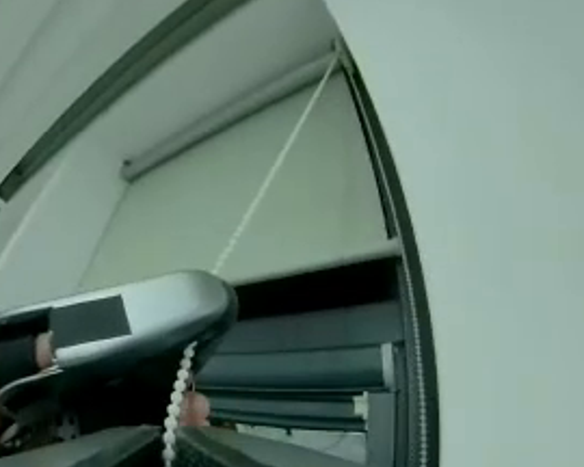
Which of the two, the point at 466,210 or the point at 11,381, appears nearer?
the point at 11,381

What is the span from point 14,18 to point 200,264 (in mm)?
1248

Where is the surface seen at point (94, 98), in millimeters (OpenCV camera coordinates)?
(-767, -588, 1137)

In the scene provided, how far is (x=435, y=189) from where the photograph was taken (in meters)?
0.173

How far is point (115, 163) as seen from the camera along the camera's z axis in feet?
3.175

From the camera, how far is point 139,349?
10.6cm

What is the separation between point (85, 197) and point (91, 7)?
69.7cm

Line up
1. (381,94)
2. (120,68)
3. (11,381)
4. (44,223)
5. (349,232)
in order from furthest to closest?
(120,68), (44,223), (349,232), (381,94), (11,381)

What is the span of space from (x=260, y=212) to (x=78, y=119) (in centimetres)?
115.8

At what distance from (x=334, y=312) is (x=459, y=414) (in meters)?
0.365

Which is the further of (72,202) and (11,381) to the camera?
(72,202)

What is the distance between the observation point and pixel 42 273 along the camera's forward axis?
62.6cm

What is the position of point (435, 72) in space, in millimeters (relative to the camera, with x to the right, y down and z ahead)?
(106, -112, 233)

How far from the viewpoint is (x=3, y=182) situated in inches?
51.62

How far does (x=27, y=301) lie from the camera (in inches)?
22.38

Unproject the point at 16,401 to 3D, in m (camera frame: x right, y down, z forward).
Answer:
(-0.104, 0.067, 0.087)

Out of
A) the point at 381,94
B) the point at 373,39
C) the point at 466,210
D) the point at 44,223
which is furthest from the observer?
the point at 44,223

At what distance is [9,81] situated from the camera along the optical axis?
1.011 m

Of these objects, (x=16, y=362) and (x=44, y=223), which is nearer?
(x=16, y=362)

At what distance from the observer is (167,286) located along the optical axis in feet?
0.402

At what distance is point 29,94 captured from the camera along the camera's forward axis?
1.077m

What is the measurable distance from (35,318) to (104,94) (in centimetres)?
134.6

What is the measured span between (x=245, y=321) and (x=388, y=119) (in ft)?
1.265
